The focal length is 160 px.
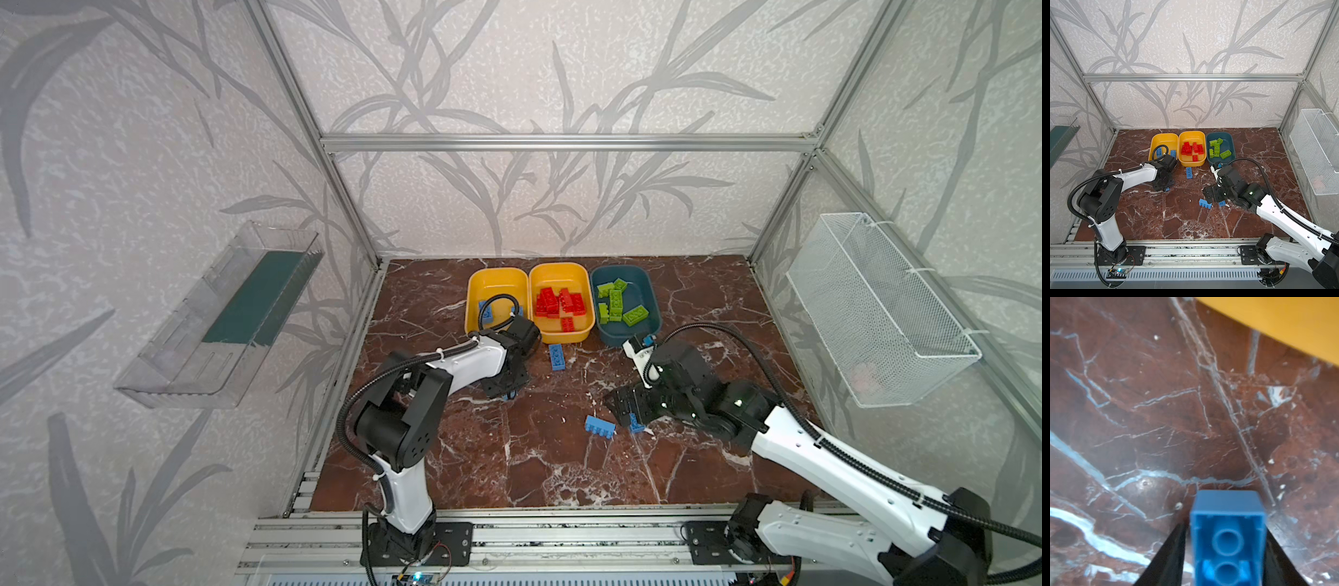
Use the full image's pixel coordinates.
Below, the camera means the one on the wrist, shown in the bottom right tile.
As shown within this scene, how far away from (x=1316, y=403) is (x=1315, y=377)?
0.012 m

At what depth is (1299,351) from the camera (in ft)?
0.237

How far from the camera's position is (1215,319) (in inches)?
3.00

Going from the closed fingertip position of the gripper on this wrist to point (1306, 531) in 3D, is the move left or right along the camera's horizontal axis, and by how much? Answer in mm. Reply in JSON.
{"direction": "right", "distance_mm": 52}

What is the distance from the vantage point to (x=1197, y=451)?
0.294 ft

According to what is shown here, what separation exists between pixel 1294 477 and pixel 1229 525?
4.4cm

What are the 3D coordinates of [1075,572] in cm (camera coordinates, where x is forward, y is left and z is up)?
(11.8, 7.4, -7.9)

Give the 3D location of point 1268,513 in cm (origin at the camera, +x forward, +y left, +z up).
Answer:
(8.9, -4.4, -3.9)

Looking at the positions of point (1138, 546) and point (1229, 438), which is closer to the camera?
point (1229, 438)

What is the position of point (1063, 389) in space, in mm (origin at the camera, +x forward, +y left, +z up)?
(96, 66, 25)

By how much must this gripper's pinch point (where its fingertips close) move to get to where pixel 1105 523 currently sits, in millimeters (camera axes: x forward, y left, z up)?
(14, 67, 4)

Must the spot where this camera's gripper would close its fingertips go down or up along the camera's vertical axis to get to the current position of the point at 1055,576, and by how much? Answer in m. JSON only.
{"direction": "down", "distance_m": 0.031}

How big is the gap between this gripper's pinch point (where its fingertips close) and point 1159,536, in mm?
37

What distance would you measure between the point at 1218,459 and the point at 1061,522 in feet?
0.334

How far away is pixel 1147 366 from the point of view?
86mm

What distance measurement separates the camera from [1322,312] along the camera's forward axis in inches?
2.48

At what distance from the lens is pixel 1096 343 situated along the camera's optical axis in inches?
3.49

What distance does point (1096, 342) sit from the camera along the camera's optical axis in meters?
0.089

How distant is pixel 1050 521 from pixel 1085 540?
0.074 ft

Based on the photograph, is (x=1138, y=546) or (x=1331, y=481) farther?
(x=1138, y=546)

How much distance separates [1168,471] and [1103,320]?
0.251 feet

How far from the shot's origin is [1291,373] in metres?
0.074

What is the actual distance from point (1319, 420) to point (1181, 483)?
3.20 inches

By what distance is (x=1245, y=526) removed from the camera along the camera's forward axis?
0.078 m

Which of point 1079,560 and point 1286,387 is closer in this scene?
point 1286,387
